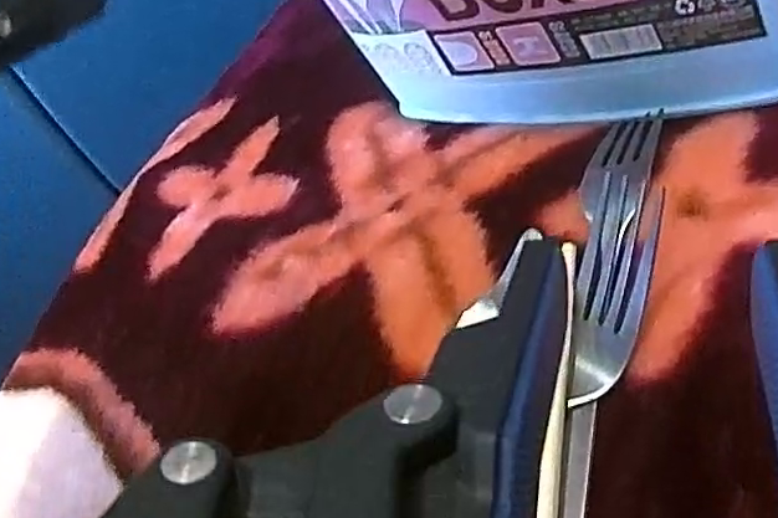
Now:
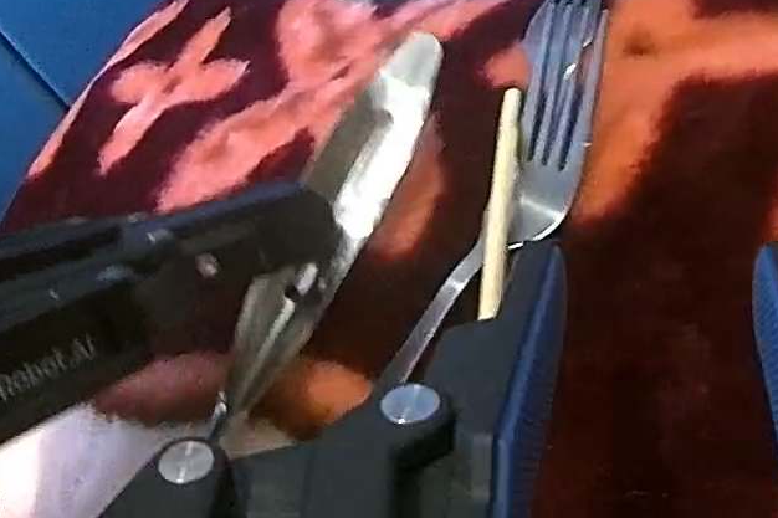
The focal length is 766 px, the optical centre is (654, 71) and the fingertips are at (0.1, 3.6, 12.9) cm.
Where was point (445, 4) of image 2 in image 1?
[498, 142]
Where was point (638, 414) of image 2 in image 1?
out of view
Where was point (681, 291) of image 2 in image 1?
[729, 453]
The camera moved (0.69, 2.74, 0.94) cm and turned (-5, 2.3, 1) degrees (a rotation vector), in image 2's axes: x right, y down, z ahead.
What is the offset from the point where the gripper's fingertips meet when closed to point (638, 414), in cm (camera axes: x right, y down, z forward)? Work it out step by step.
In image 1: out of view, so can't triangulate
Depth: about 14.1 cm
Right of the camera: about -0.3 cm
Down from the camera: about 6.8 cm
From the fingertips = (right, down, depth) - fingertips = (-0.3, 6.8, 14.1) - (0.1, 3.6, 12.9) = (-0.4, 3.2, 1.2) cm
Would closing now pinch that exact spot? no
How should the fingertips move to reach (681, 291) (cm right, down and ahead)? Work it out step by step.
In image 1: (729, 453)
Lens distortion: too large to triangulate
Depth: about 15.8 cm
Right of the camera: about 0.6 cm
Down from the camera: about 4.7 cm
From the fingertips = (right, down, depth) - fingertips = (0.6, 4.7, 15.8) - (0.1, 3.6, 12.9) = (0.5, 1.1, 2.9) cm
Would closing now pinch that exact spot? no
